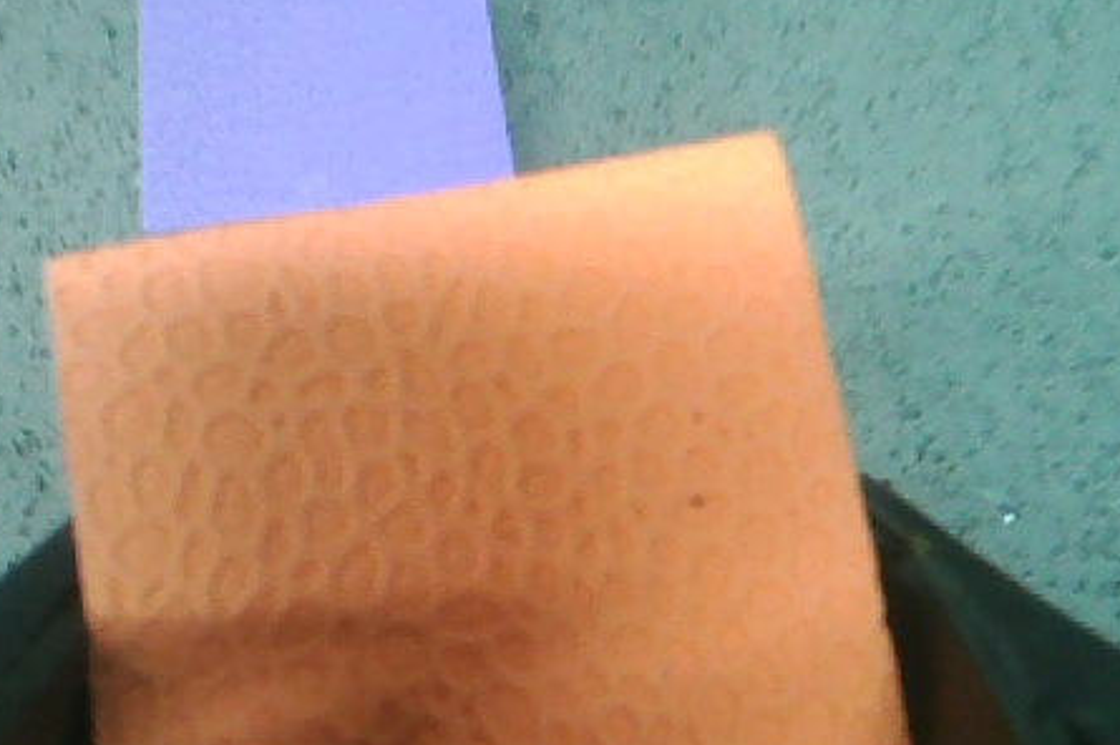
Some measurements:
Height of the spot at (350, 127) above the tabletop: 6cm.
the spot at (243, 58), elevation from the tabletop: 6cm.
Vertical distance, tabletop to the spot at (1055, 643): 15cm.
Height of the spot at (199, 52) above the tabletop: 6cm.
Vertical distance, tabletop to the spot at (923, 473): 0cm.
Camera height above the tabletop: 23cm.
